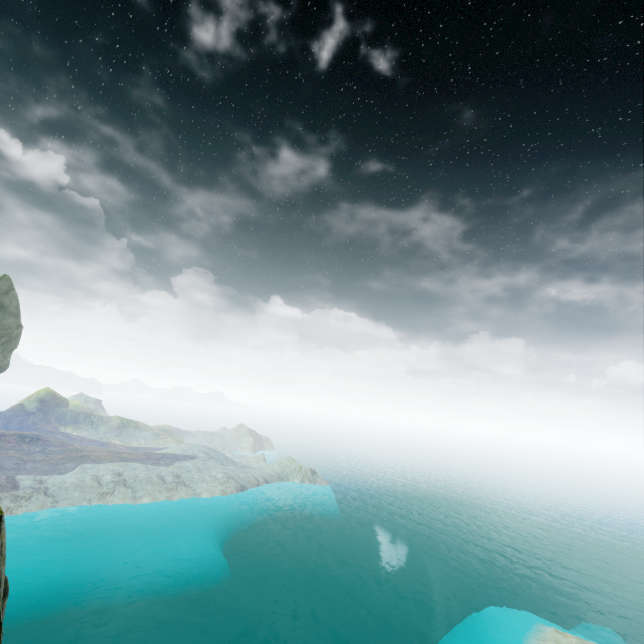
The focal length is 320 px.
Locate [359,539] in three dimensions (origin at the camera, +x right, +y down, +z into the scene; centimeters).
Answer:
(644, 3719, 5497)

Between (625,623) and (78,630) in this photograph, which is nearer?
(78,630)

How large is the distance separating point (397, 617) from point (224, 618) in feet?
71.4

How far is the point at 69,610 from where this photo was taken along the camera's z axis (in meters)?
26.0

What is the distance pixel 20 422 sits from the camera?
54812 mm

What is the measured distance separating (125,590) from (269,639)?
15.1m

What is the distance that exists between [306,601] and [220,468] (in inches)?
880

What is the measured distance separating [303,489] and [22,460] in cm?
4077

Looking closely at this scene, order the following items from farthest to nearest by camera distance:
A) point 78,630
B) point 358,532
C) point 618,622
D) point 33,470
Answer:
point 358,532
point 618,622
point 33,470
point 78,630

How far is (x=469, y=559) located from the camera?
194ft

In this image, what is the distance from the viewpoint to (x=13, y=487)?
33906 mm

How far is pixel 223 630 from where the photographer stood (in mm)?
30156

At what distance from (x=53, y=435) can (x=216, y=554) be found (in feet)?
120

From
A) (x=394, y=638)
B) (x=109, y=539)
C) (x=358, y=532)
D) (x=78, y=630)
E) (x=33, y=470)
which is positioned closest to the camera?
(x=78, y=630)

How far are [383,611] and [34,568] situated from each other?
37.5 metres

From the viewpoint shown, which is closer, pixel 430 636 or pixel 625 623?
pixel 430 636

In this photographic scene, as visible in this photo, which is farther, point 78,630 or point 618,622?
point 618,622

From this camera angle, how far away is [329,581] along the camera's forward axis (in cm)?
4528

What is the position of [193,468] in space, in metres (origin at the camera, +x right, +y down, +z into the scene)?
(-19.91, 22.72, 49.97)

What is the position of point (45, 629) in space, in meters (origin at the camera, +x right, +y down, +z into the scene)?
(-21.15, 23.54, 24.66)

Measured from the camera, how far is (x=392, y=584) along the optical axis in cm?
4494

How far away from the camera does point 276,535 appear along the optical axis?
51.3 m

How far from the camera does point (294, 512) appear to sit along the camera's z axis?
184 feet
